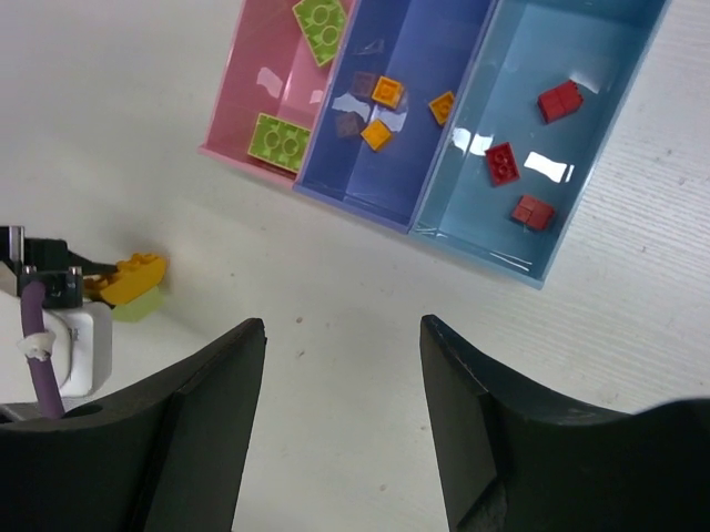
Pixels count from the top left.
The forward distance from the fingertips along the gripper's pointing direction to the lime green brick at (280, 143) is 191mm.
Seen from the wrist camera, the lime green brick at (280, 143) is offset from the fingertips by 49mm to the left.
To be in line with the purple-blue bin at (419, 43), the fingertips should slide 49mm to the right.
